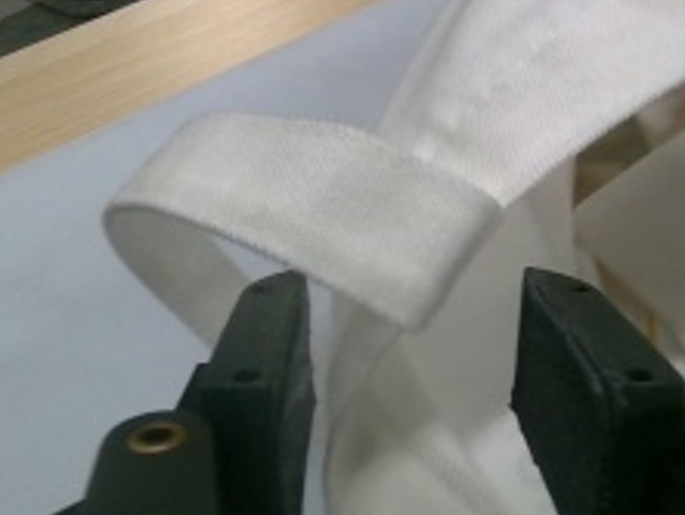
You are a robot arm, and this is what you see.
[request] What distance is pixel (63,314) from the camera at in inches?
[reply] 10.4
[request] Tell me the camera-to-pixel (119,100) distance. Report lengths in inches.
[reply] 13.6
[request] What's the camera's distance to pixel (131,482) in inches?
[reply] 2.5
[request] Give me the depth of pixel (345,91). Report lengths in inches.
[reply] 12.7
